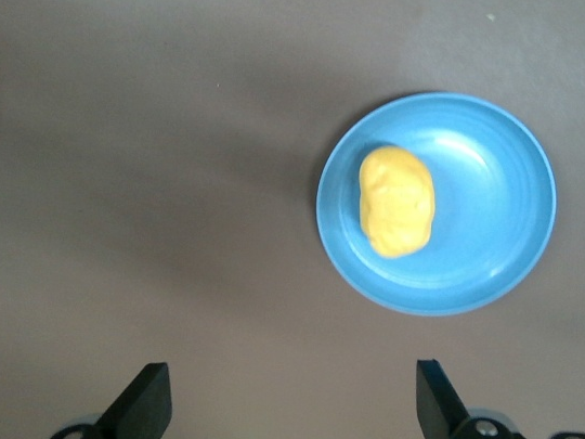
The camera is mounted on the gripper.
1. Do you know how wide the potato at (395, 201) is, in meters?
about 0.058 m
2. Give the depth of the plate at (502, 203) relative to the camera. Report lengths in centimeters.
about 35.6 cm
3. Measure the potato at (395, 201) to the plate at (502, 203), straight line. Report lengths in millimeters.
about 103 mm
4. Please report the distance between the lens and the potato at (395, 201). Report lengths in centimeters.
about 32.2 cm
